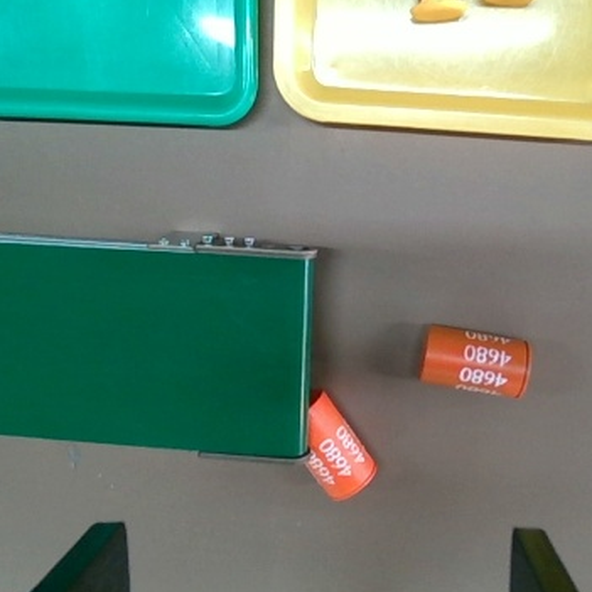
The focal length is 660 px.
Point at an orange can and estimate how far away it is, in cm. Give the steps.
Location: (462, 358)
Endpoints: (423, 352), (530, 370)
Apparent size = √((530 − 423)² + (370 − 352)²) = 109 px
True size ≈ 8.3 cm
Distance = focal length × true size ÷ apparent size = 660 × 8.3 ÷ 109 = 50.3 cm
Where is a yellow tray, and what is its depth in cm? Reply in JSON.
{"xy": [569, 66], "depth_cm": 46.5}
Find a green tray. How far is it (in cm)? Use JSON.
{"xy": [145, 46], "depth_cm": 47.6}
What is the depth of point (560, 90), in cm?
47.0
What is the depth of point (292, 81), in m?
0.454
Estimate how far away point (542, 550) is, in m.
0.134
